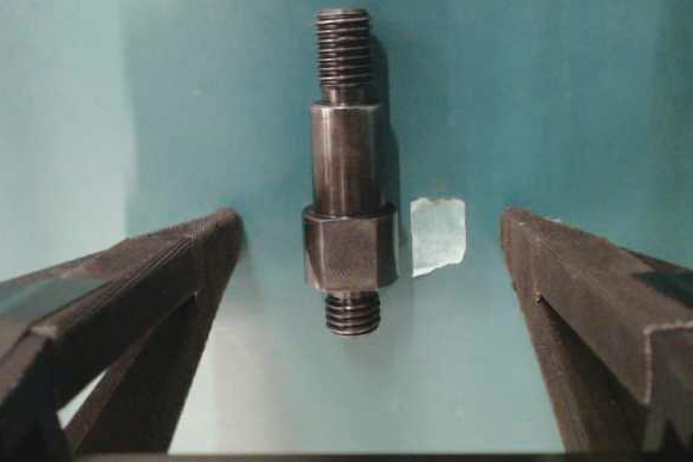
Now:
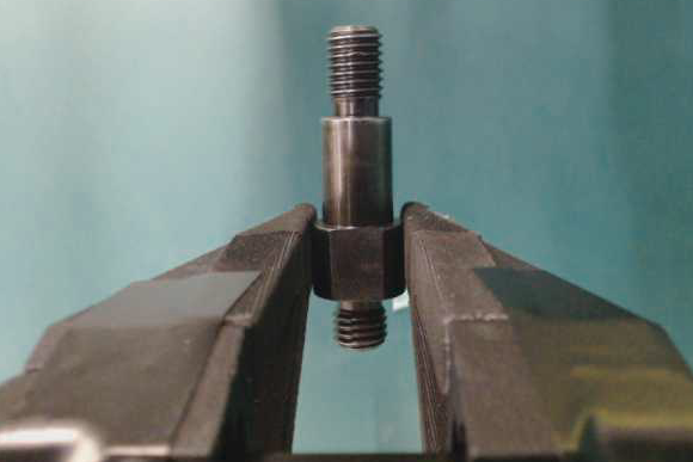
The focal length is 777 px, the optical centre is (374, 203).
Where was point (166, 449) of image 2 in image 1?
out of view
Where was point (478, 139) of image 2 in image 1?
[520, 155]
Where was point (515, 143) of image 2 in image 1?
[568, 164]
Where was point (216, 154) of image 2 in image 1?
[164, 152]
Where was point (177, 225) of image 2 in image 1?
[114, 240]
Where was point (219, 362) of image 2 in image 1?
on the gripper
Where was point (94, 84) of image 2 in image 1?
out of view
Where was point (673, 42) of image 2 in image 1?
out of view
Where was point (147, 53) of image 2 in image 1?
out of view
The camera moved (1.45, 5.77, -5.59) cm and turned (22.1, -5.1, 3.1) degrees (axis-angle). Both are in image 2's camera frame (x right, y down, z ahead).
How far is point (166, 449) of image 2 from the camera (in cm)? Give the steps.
In image 1: out of view, so can't triangulate
Depth ≈ 5.8 cm
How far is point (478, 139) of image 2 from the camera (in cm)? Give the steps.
In image 1: (520, 155)
Lens distortion: small
With the camera's turn undone = (520, 155) rotated by (-22.1, 5.1, -3.1) degrees = (609, 456)
Disparity in y = 456 - 139 = 317 px
Pixels from centre = 456 - 203 = 253 px
Depth = (focal length * move down - pixels from centre * move ahead) / disparity = (777 * 5.77 - 253 * (-5.59)) / 317 = (4483.29 - (-1414.27)) / 317 = 5897.56 / 317 = 18.6 cm
